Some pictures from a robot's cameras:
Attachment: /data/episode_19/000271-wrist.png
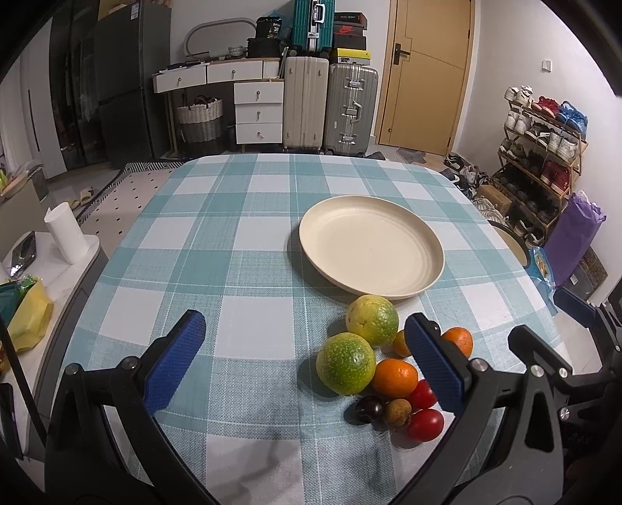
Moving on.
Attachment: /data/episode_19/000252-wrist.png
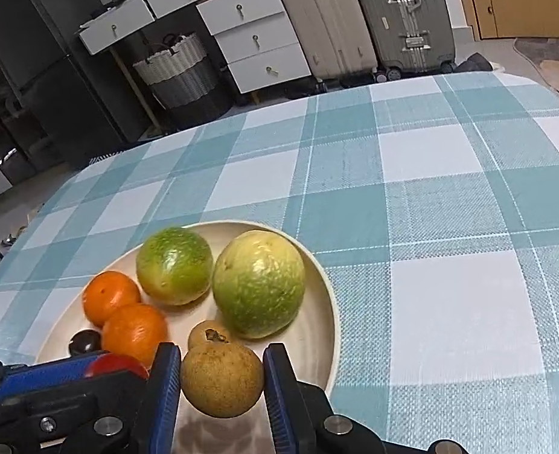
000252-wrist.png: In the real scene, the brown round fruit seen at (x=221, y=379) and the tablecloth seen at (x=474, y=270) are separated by 0.156 m, point to point.
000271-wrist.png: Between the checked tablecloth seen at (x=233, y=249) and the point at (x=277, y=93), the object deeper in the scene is the point at (x=277, y=93).
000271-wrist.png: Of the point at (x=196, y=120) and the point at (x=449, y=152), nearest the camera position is the point at (x=196, y=120).
